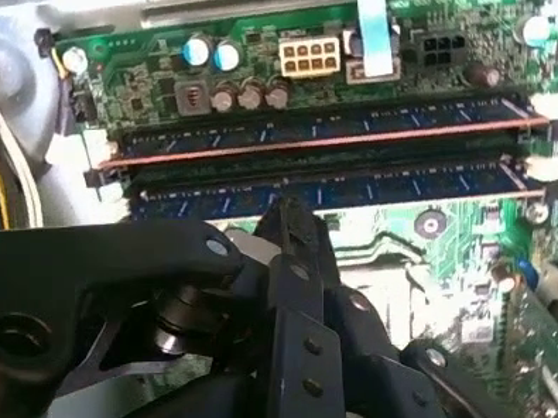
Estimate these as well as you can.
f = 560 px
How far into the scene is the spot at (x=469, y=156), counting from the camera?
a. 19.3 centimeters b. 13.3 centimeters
a. 19.3 centimeters
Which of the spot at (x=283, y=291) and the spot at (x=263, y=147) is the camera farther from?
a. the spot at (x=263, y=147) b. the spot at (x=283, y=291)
a. the spot at (x=263, y=147)
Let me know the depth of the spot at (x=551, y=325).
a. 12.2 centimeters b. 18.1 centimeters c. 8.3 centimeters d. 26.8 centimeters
b. 18.1 centimeters
